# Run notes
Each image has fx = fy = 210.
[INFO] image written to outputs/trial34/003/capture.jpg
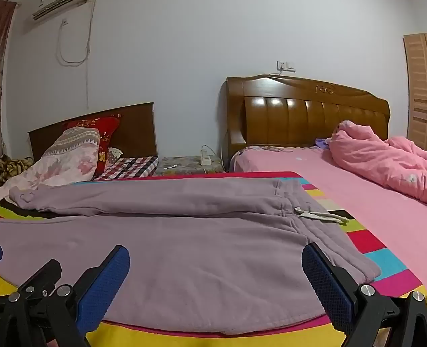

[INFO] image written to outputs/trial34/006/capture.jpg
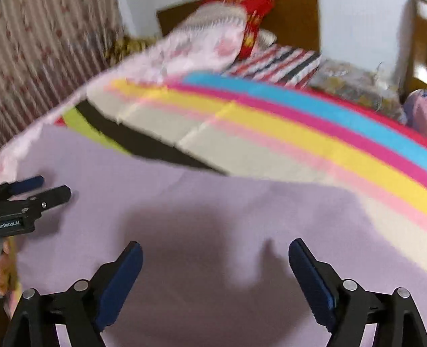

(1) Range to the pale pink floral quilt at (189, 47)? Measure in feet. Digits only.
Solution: 3.3
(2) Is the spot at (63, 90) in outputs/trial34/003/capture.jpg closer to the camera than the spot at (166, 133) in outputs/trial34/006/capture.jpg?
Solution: No
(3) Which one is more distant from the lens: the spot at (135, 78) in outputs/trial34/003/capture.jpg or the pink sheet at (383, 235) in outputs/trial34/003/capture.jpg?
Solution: spot at (135, 78) in outputs/trial34/003/capture.jpg
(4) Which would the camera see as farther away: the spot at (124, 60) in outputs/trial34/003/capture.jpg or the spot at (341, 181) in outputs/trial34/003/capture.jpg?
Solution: spot at (124, 60) in outputs/trial34/003/capture.jpg
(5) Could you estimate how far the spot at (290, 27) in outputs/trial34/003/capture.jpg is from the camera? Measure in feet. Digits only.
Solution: 4.7
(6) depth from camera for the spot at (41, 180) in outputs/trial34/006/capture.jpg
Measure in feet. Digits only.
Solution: 0.7
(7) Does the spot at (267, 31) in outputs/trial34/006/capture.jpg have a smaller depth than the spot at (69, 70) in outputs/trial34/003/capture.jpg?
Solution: Yes
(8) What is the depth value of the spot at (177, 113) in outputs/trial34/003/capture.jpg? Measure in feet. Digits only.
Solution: 5.3
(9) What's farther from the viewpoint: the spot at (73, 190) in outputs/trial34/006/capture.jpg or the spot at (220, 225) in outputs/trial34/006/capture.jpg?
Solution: spot at (73, 190) in outputs/trial34/006/capture.jpg
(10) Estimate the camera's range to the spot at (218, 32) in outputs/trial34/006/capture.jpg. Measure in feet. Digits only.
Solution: 2.9
